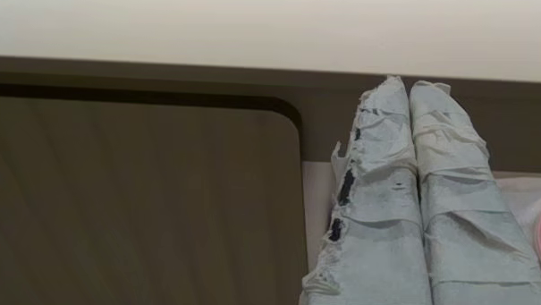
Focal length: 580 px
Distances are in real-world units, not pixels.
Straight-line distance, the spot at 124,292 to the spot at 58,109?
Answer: about 26.4 cm
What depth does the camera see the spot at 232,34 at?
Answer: about 46.5 cm
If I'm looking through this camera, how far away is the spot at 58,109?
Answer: about 49.0 cm
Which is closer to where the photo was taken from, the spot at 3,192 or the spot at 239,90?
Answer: the spot at 239,90
